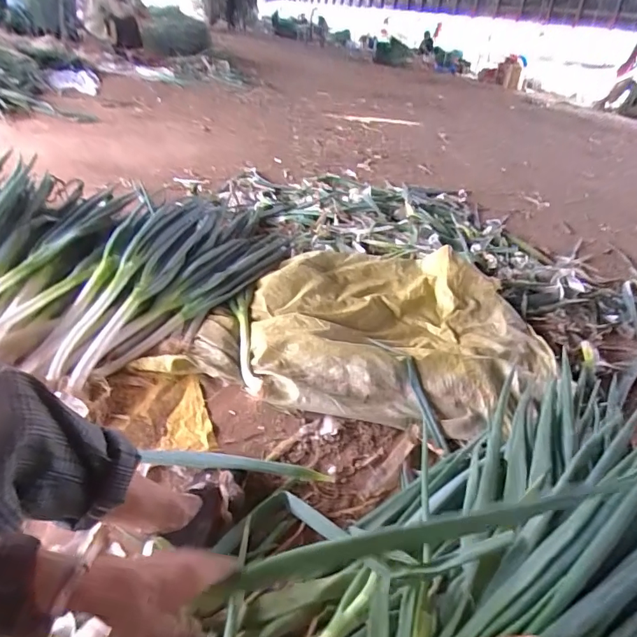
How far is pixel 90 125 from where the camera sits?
2.246 metres

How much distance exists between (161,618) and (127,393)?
0.723m

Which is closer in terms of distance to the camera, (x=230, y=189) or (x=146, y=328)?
(x=146, y=328)

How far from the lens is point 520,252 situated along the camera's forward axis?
1.780m

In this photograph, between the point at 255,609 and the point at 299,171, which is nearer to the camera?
the point at 255,609

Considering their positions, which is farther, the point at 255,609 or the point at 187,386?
the point at 187,386

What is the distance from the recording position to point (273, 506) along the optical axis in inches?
32.84

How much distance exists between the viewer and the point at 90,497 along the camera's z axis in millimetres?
554

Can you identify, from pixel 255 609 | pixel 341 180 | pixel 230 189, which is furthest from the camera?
pixel 341 180

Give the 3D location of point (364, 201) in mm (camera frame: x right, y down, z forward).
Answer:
(194, -490, 1908)

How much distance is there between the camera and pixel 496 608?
551 millimetres

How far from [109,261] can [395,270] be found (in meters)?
0.881

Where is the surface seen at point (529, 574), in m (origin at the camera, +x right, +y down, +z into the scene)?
(0.268, 0.325, 0.576)

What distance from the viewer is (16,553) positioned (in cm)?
33.3

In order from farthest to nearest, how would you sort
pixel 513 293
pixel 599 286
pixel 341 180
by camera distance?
pixel 341 180 → pixel 599 286 → pixel 513 293

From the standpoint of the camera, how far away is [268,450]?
0.945m

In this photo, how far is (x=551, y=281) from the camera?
1.628 metres

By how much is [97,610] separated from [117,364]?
759 millimetres

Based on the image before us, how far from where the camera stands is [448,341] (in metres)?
1.334

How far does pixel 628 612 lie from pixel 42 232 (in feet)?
4.662

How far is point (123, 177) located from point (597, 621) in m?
1.987

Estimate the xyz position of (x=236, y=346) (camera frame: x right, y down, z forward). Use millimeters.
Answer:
(-216, 74, 1193)

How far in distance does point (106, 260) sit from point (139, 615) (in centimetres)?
103.2
